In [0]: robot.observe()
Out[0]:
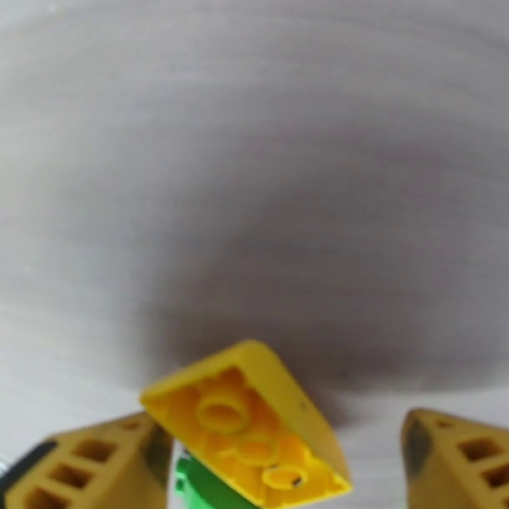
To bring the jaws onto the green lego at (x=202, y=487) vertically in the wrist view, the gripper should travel 2.5 cm down.
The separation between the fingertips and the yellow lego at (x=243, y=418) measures 2.4 cm.
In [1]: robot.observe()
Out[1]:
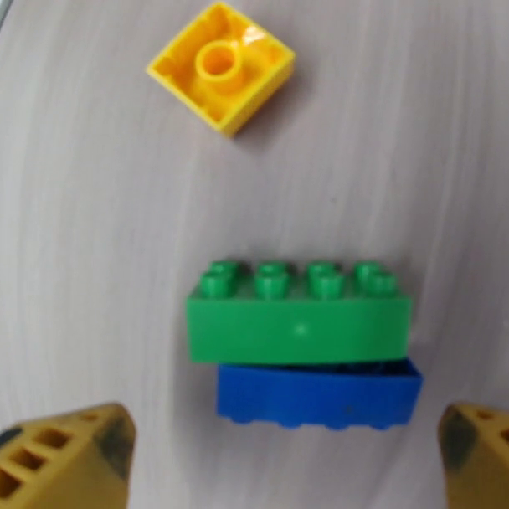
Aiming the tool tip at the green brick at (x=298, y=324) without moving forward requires 0.0 cm left and 2.6 cm up.
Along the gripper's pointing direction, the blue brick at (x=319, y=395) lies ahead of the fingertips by 1.1 cm.
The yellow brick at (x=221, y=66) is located 11.2 cm from the end effector's fingertips.
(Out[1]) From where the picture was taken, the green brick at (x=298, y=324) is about 9.4 cm away.
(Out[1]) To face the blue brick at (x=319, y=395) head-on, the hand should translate 0.6 cm right and 0.3 cm up.
